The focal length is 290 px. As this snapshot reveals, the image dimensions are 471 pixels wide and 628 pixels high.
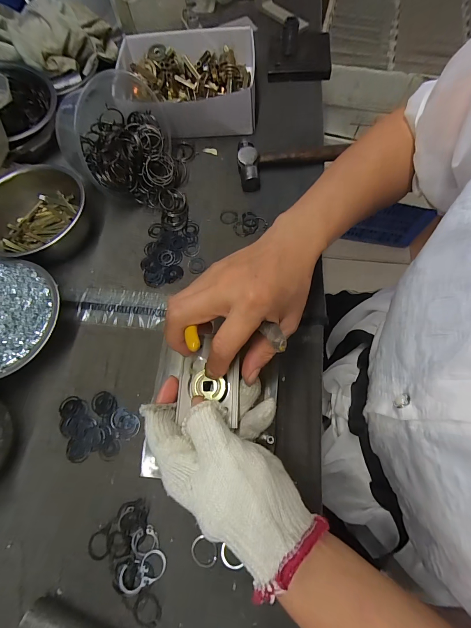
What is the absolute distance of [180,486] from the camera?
192mm

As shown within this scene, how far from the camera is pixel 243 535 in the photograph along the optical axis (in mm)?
170

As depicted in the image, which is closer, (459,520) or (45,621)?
(459,520)

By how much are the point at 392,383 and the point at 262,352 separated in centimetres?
10.5

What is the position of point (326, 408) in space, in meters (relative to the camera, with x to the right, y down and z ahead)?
(0.124, 0.129, 0.395)

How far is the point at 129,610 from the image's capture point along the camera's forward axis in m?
0.24

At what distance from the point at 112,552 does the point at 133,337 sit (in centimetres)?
19.8

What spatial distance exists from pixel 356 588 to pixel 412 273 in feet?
0.72

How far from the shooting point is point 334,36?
2.340ft

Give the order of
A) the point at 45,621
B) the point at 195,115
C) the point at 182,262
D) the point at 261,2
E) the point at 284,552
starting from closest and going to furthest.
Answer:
the point at 284,552
the point at 45,621
the point at 182,262
the point at 195,115
the point at 261,2

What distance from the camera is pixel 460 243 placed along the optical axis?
0.20 m

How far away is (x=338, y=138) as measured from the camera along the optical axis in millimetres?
826

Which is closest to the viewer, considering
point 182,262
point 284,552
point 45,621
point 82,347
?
point 284,552

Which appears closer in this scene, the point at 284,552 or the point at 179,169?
the point at 284,552

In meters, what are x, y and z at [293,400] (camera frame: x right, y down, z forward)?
(0.059, 0.088, 0.295)

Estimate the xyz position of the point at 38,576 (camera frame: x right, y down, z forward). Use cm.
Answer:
(-17.1, 22.7, 25.2)

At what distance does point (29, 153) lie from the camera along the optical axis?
404 mm

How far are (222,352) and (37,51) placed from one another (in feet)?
1.86

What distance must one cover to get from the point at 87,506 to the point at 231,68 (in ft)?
1.85

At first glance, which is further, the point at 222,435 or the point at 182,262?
the point at 182,262

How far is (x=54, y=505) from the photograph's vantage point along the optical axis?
272 millimetres

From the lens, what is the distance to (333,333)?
0.44 meters

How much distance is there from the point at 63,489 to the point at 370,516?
1.048ft
